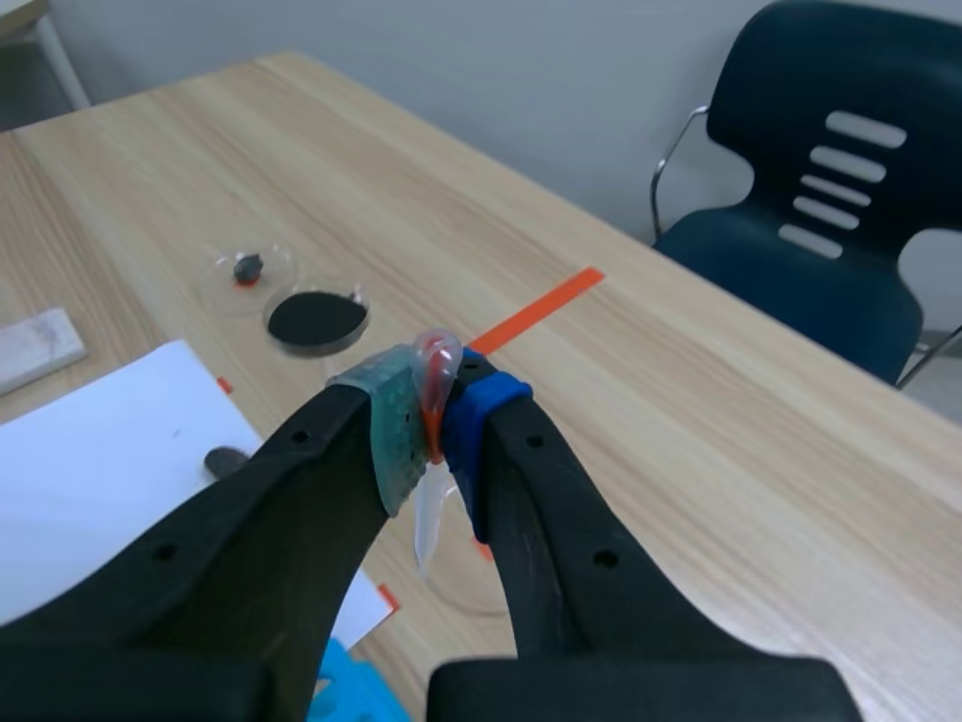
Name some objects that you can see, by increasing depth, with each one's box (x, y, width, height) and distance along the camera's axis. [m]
1. bright blue plastic object: [442, 372, 92, 171]; 0.105 m
2. clear petri dish: [424, 487, 84, 130]; 0.360 m
3. white paper sheet: [0, 341, 391, 307]; 0.404 m
4. white eraser block: [0, 308, 86, 88]; 0.462 m
5. orange tape strip: [469, 268, 135, 87]; 0.491 m
6. black round disc: [268, 290, 100, 66]; 0.497 m
7. clear petri dish: [198, 244, 100, 72]; 0.533 m
8. dark blue chair: [651, 2, 311, 382]; 0.855 m

